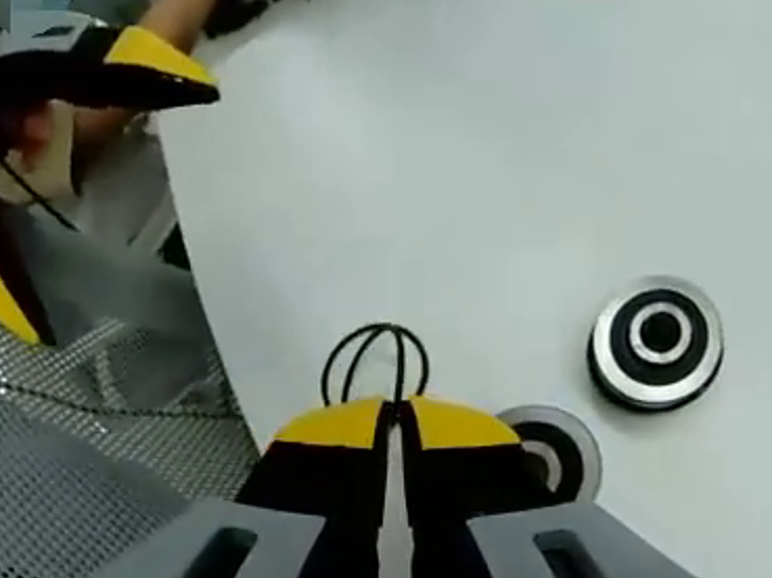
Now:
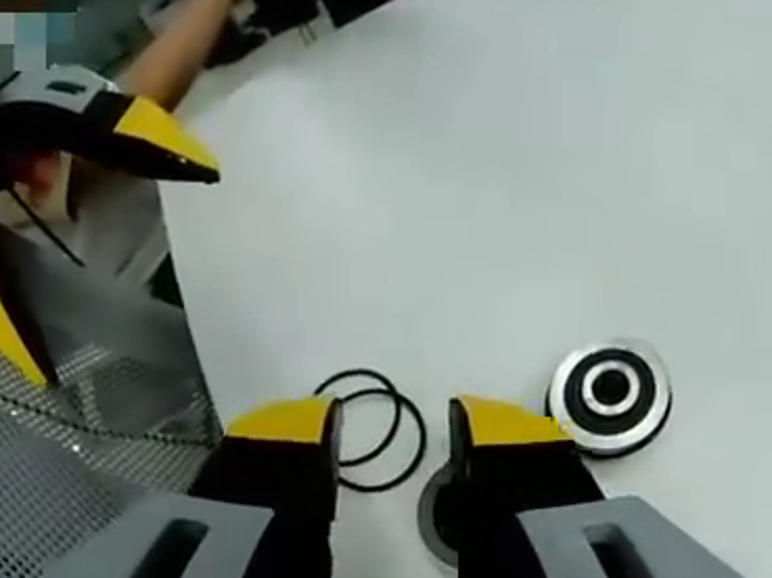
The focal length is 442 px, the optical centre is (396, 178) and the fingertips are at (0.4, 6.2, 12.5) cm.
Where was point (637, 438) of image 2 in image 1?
[688, 390]
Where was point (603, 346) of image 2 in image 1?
[650, 287]
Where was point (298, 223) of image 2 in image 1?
[307, 174]
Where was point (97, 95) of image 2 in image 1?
[85, 31]
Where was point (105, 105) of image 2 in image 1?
[94, 39]
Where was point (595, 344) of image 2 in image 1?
[641, 286]
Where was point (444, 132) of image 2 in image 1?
[457, 77]
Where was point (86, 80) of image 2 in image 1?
[73, 21]
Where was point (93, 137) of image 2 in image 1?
[83, 74]
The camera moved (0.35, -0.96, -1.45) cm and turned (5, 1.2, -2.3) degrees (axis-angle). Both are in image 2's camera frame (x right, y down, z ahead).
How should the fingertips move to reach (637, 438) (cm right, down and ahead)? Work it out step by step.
Same point in image 1: (688, 390)
Lens distortion: too large to triangulate
Estimated depth ≈ 10.4 cm
Right of the camera ≈ 7.4 cm
Down from the camera ≈ 8.0 cm
Offset = (right, down, depth) - fingertips = (7.4, 8.0, 10.4) - (0.4, 6.2, 12.5) = (7.0, 1.8, -2.1) cm
Between the fingers? no
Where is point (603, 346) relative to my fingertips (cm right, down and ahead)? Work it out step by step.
Same point in image 1: (650, 287)
Lens distortion: too large to triangulate
Estimated depth ≈ 13.2 cm
Right of the camera ≈ 7.1 cm
Down from the camera ≈ 5.8 cm
Offset = (right, down, depth) - fingertips = (7.1, 5.8, 13.2) - (0.4, 6.2, 12.5) = (6.7, -0.4, 0.7) cm
Between the fingers? no
